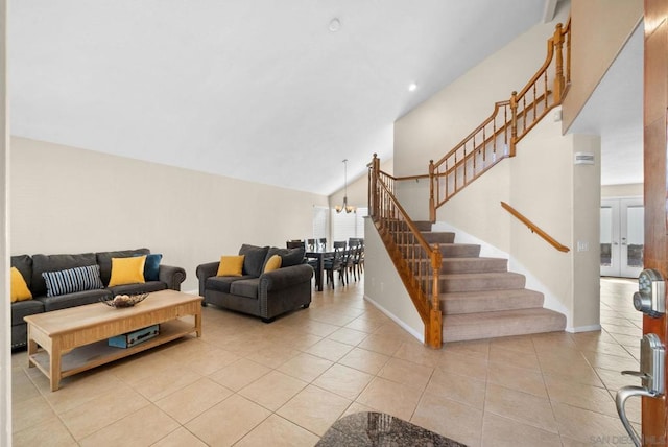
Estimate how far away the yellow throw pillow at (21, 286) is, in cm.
321.6
